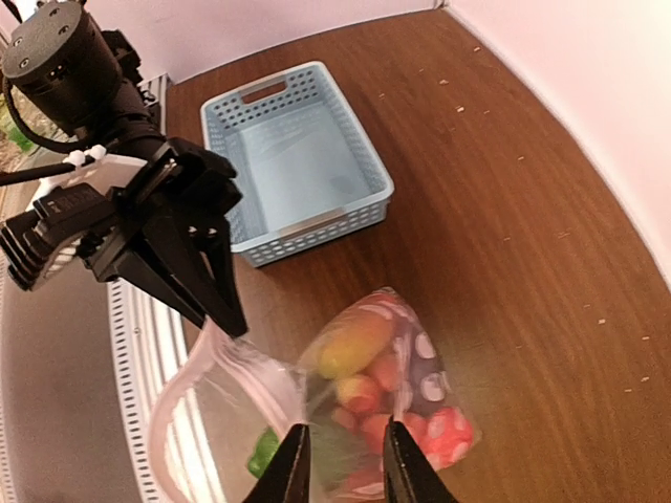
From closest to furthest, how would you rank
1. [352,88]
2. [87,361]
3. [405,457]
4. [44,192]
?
[405,457] → [44,192] → [87,361] → [352,88]

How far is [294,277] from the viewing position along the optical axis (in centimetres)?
46.3

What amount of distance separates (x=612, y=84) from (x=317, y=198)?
1.679 feet

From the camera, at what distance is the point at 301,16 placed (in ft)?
2.207

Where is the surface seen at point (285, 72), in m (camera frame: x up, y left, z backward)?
(0.284, 0.089, -0.520)

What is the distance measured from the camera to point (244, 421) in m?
0.390

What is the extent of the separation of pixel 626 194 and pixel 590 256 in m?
0.159

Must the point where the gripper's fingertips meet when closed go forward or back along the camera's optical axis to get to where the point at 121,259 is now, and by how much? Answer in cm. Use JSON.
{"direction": "forward", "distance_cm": 7.8}

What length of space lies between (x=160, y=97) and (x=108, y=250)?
0.660m

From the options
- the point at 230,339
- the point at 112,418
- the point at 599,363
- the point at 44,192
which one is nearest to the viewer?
the point at 44,192

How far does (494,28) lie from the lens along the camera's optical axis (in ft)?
2.043

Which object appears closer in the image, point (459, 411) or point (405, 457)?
point (405, 457)

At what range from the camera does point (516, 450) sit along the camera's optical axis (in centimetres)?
34.0

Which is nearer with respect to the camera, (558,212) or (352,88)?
(558,212)

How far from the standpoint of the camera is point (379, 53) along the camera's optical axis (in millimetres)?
648

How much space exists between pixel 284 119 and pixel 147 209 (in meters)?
0.459

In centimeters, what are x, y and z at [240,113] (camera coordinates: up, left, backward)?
(22.9, 16.9, -55.4)

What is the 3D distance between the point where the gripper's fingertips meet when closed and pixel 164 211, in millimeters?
141

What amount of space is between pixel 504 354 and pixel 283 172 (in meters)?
0.405

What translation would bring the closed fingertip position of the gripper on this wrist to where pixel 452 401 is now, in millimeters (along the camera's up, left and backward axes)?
(-123, -128, -283)

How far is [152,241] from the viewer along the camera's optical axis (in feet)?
0.553

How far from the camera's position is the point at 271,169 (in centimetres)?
53.8

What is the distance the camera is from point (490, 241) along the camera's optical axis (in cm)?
45.5

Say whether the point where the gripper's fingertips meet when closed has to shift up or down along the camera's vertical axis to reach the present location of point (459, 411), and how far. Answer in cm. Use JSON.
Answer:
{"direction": "down", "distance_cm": 13.5}

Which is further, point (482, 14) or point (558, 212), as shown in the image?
point (482, 14)

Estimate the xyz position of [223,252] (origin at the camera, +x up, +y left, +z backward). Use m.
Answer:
(-0.002, 0.071, -0.209)

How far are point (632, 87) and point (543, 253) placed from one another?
0.996ft
